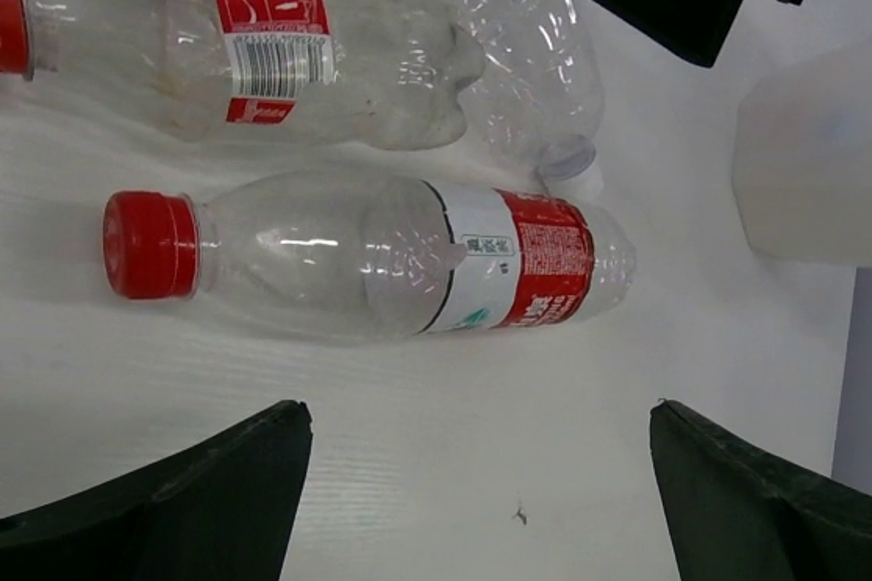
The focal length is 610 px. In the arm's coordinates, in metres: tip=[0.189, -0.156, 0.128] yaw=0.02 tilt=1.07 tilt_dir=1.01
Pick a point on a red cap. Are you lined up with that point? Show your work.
Red cap: at (150, 228)
Going straight down, the gripper lands at: (263, 373)
Error right in the picture ≈ -0.050 m
Error up in the picture ≈ 0.048 m
Picture right, in the arm's axes = (cos(yaw), sin(yaw)) = (cos(0.02), sin(0.02)) = (1.000, 0.020)
Picture up, in the arm's axes = (-sin(yaw), cos(yaw)) = (-0.020, 1.000)
Move = error right * picture right + error up * picture up = -0.050 * (1.000, 0.020) + 0.048 * (-0.020, 1.000) = (-0.051, 0.047) m
Goal = tip + move = (0.189, -0.156) + (-0.051, 0.047) = (0.138, -0.109) m
Distance to move = sqrt((-0.051)^2 + 0.047^2) = 0.069 m
Lined up (within 0.02 m)? 0.069 >= 0.02, so no
